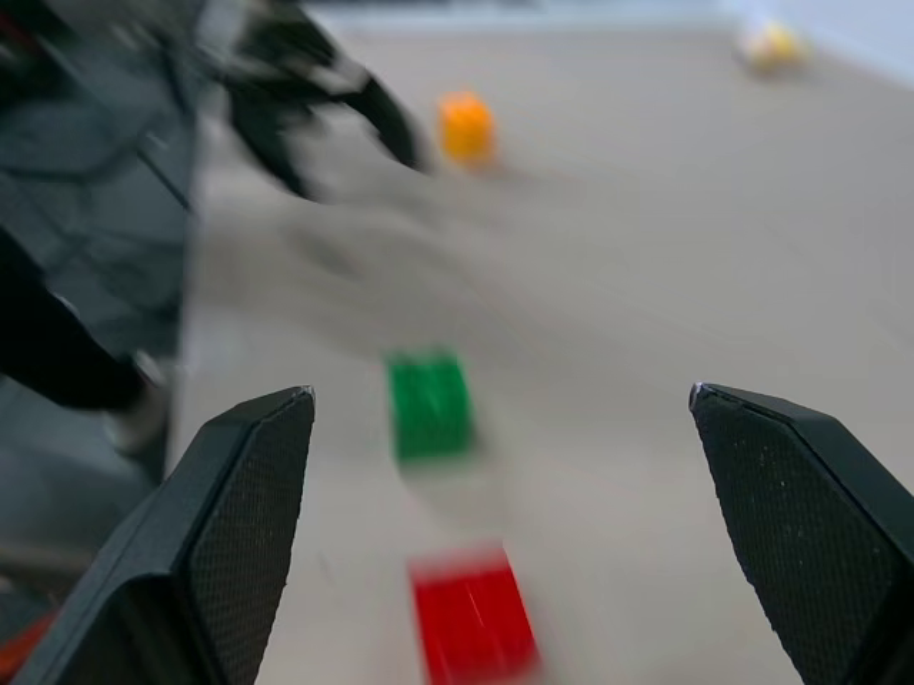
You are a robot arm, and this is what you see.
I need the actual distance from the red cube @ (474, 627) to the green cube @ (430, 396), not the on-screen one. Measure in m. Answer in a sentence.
In the real scene, the red cube @ (474, 627) and the green cube @ (430, 396) are separated by 0.088 metres, point to point.

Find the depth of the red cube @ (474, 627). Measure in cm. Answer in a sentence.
In camera coordinates, the red cube @ (474, 627) has a depth of 15.7 centimetres.

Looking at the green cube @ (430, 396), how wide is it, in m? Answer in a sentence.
The green cube @ (430, 396) has a width of 0.031 metres.

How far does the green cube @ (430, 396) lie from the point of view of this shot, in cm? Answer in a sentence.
The estimated depth of the green cube @ (430, 396) from the camera is 22.0 centimetres.

